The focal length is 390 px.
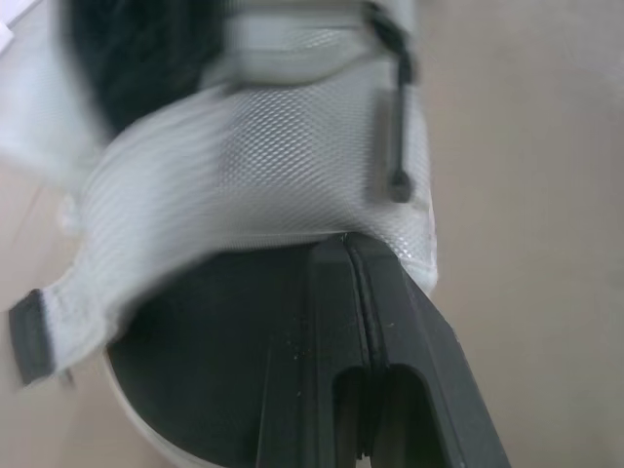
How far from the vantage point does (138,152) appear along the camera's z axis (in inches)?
3.37

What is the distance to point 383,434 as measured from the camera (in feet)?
0.201

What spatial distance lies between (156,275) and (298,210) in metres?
0.036

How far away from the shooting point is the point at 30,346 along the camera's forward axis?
0.098 metres

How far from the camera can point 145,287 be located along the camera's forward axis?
0.286 ft

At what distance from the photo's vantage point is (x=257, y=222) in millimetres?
88

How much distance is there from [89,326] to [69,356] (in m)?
0.012

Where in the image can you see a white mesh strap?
(263, 166)

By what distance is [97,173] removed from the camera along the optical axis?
0.088 m

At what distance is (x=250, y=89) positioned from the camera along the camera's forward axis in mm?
89

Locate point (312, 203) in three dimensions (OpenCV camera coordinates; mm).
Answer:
(0, -7, 88)

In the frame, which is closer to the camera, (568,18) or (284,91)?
(284,91)

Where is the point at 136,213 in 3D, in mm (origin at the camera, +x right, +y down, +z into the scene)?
(-40, -5, 85)

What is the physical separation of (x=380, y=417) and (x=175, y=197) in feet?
0.199

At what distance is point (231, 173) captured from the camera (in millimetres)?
85

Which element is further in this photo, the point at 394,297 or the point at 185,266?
the point at 185,266

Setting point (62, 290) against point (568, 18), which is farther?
point (568, 18)

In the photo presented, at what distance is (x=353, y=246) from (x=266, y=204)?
0.074 ft
